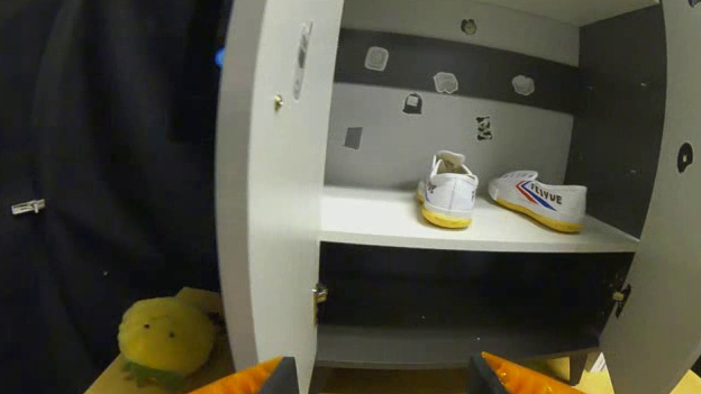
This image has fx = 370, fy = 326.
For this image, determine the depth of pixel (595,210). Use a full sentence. Pixel (595,210) lies at roughly 517 mm from the camera.
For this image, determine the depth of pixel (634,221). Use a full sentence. Pixel (634,221) lies at roughly 410 mm from the camera.
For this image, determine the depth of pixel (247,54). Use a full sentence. Pixel (247,54) lies at roughly 121 mm from the camera.
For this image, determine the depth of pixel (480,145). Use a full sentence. Pixel (480,145) lies at roughly 641 mm from the camera.
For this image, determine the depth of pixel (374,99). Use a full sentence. Pixel (374,99) lies at roughly 635 mm from the camera.
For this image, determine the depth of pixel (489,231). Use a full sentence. Pixel (489,231) lies at roughly 431 mm from the camera.
